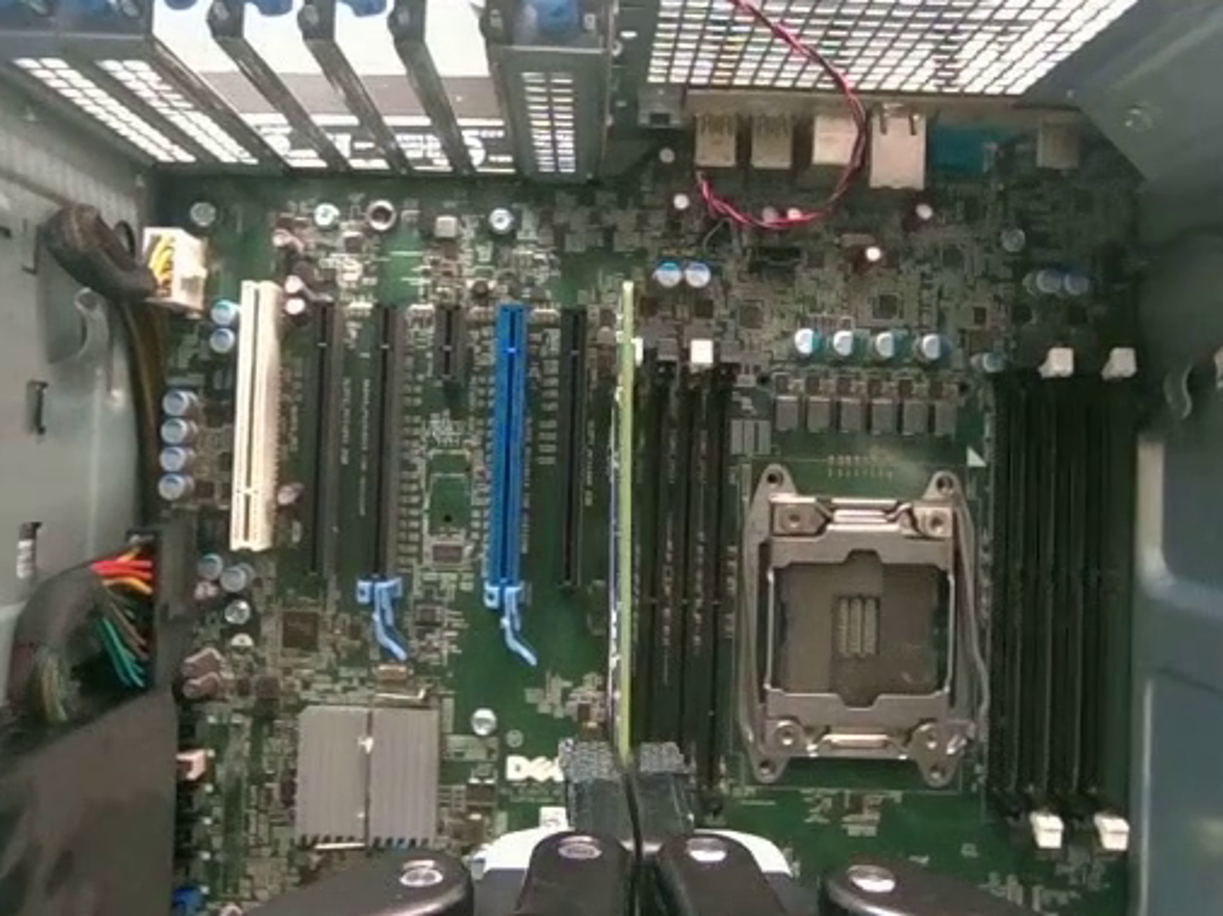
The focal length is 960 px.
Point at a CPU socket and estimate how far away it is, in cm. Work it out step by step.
Location: (859, 634)
Edge pixels: (858, 756), (862, 498)
Span in the image = √((862 − 858)² + (756 − 498)²) = 258 px
Physical span ≈ 8.3 cm
Distance from the camera = focal length × physical span / span in the image = 960 × 8.3 / 258 = 30.9 cm
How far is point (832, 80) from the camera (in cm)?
27.0
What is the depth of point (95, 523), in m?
0.288
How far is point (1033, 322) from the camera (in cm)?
31.4
